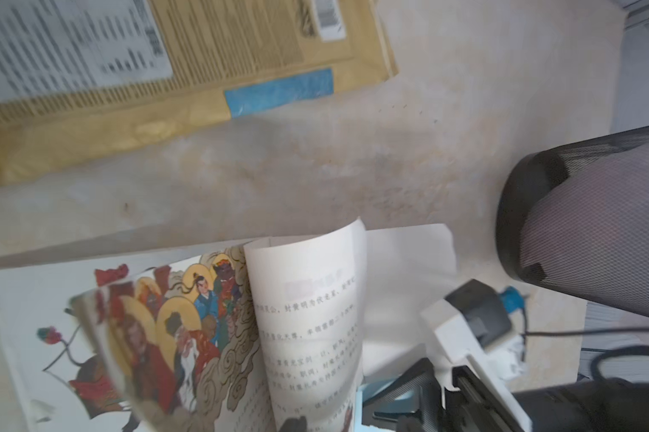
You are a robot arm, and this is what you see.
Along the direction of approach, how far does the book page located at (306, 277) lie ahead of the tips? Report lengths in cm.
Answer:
roughly 8.6 cm
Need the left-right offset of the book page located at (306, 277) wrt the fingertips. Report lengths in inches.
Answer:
0.8 in to the left
